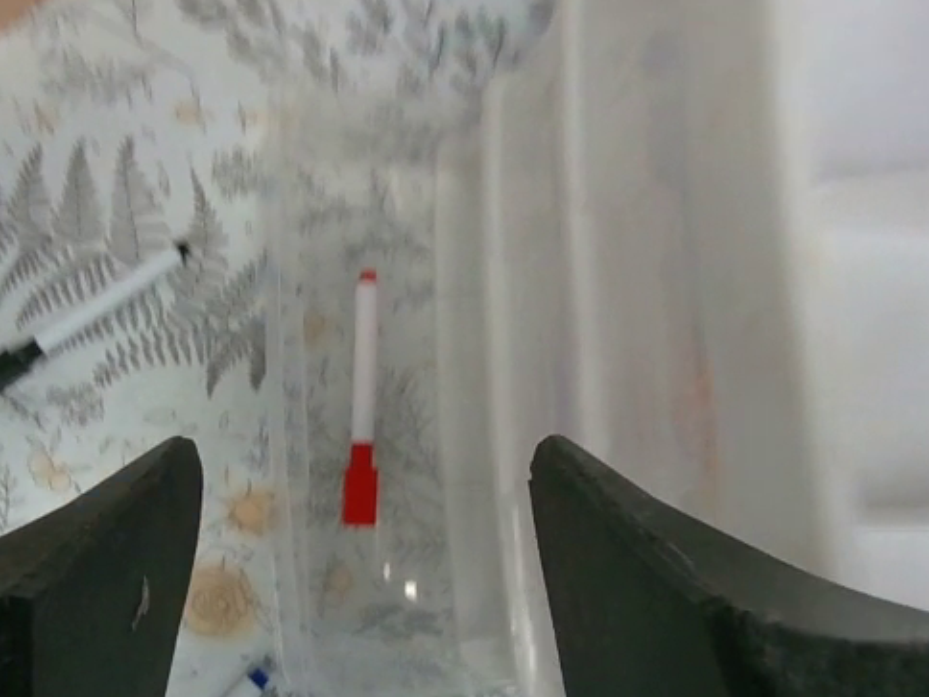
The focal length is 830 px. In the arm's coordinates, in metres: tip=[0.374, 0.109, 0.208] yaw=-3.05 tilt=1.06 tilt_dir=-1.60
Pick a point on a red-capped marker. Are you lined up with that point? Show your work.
Red-capped marker: at (363, 402)
Going straight down, the gripper lands at: (268, 481)
Gap right in the image: about 0.037 m
Gap up in the image: about 0.031 m
Image right, in the arm's axes = (cos(yaw), sin(yaw)) = (cos(-3.05), sin(-3.05)) = (-0.996, -0.091)
Image up, in the arm's axes = (-sin(yaw), cos(yaw)) = (0.091, -0.996)
Move = gap right * image right + gap up * image up = 0.037 * (-0.996, -0.091) + 0.031 * (0.091, -0.996) = (-0.034, -0.034) m
Goal = tip + move = (0.374, 0.109) + (-0.034, -0.034) = (0.340, 0.075) m
Length of the move = sqrt((-0.034)^2 + (-0.034)^2) = 0.048 m
Lined up (within 0.02 m)? 0.048 >= 0.02, so no
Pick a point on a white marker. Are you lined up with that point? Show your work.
White marker: at (12, 361)
Going straight down, the gripper lands at: (268, 481)
Gap right in the image: about -0.101 m
Gap up in the image: about 0.045 m
Image right, in the arm's axes = (cos(yaw), sin(yaw)) = (cos(-3.05), sin(-3.05)) = (-0.996, -0.091)
Image up, in the arm's axes = (-sin(yaw), cos(yaw)) = (0.091, -0.996)
Move = gap right * image right + gap up * image up = -0.101 * (-0.996, -0.091) + 0.045 * (0.091, -0.996) = (0.105, -0.036) m
Goal = tip + move = (0.374, 0.109) + (0.105, -0.036) = (0.479, 0.073) m
Length of the move = sqrt(0.105^2 + (-0.036)^2) = 0.111 m
Lined up (within 0.02 m)? 0.111 >= 0.02, so no
